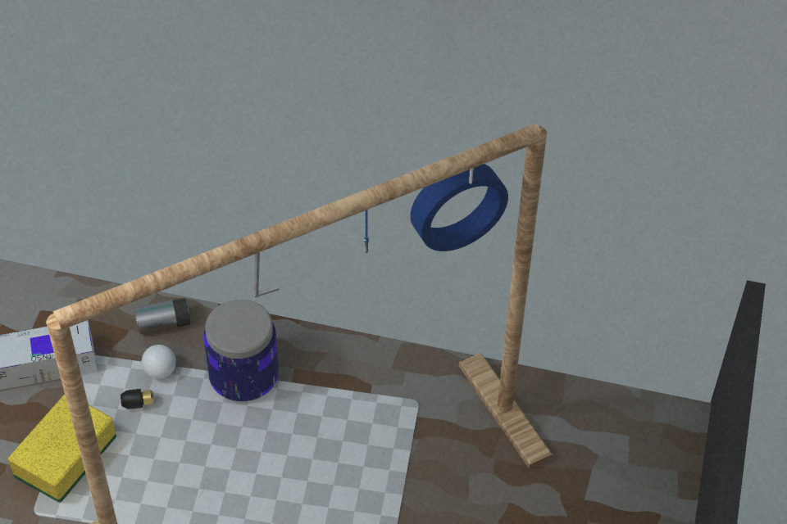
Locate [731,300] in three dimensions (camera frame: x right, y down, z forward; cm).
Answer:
(64.8, 7.5, 303.4)

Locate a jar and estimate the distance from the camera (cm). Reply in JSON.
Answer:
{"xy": [241, 350], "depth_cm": 176.5}

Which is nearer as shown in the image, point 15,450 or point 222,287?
point 15,450

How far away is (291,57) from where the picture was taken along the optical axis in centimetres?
344.2

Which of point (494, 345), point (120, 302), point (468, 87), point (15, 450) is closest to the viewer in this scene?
point (120, 302)

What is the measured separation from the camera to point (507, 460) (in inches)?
70.72

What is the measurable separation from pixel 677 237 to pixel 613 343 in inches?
11.89

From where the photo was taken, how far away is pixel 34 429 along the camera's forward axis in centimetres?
176.7

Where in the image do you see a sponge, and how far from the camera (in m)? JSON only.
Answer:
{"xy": [56, 451], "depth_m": 1.749}

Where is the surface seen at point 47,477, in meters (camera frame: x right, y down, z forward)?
(-0.377, 0.236, 1.728)

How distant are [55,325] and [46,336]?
20.87 inches

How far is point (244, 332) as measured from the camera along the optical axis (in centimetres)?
178.0

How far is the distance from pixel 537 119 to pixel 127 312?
62.43 inches

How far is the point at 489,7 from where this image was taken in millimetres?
3552

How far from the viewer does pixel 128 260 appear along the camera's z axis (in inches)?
121.17

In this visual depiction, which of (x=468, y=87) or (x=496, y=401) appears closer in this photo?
(x=496, y=401)

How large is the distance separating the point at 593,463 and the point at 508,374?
146 millimetres

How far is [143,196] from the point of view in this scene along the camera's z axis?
3184 mm

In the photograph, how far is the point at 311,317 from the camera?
2996 millimetres
